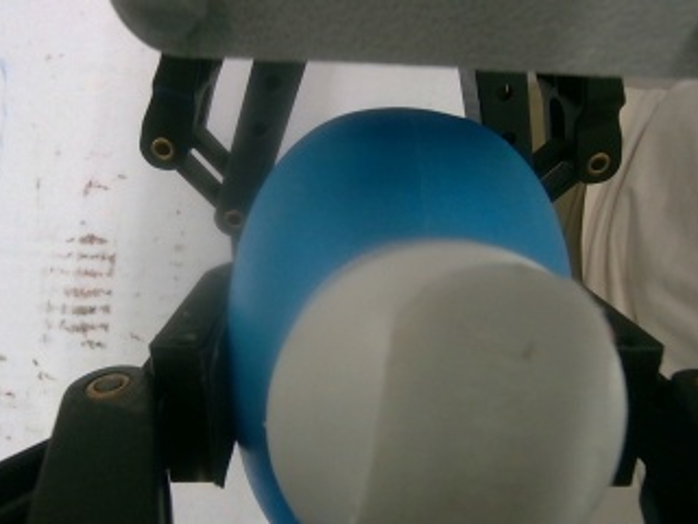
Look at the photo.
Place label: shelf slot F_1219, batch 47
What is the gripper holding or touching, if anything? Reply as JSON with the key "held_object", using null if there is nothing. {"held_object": "blue bottle-like object with a white round top"}
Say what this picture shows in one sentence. A black robotic gripper holds a rounded blue object with a white, cap-like top above a pale surface.
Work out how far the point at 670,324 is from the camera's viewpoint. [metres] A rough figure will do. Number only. 0.36
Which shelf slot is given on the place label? F_1219
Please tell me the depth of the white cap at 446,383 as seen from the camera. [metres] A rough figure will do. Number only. 0.05
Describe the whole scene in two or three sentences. A blue object with a round white top fills the middle of the view, between the black jaws of a gripper. The pale surface on the left has reddish-brown marks on it, and some light beige material is visible on the right. A blurry grey shape runs across the top edge.
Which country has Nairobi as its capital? Kenya
